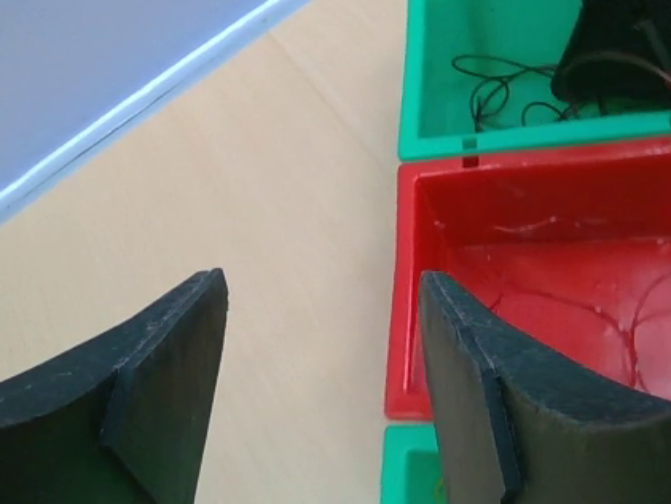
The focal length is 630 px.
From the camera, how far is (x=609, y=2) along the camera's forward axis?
0.284 metres

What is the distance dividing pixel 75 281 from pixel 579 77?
359mm

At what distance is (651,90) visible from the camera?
0.316 m

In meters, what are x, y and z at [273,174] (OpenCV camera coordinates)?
(-0.043, -0.053, 0.427)

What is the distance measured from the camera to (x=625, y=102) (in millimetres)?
339

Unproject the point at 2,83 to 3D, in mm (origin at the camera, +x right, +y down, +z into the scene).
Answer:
(-248, -125, 457)

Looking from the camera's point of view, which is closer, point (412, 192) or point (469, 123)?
point (412, 192)

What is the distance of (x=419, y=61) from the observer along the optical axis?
328mm

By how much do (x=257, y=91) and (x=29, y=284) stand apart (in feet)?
0.724

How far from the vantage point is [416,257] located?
286 millimetres

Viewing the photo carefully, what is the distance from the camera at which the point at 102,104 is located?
0.510 m

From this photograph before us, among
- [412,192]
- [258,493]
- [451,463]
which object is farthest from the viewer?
[258,493]

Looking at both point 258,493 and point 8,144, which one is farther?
point 8,144

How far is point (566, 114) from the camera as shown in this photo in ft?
1.187

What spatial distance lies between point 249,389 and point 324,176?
14.4 centimetres

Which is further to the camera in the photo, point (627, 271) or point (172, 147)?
point (172, 147)

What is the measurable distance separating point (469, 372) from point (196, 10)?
0.466m

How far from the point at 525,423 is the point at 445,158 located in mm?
240

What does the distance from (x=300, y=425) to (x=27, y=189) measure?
327 millimetres

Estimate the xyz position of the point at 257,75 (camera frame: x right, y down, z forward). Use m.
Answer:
(-0.060, -0.136, 0.474)

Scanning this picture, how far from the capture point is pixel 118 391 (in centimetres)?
8.5

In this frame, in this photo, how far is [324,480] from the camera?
33.1cm

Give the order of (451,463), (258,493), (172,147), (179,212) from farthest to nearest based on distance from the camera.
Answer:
(172,147) → (179,212) → (258,493) → (451,463)
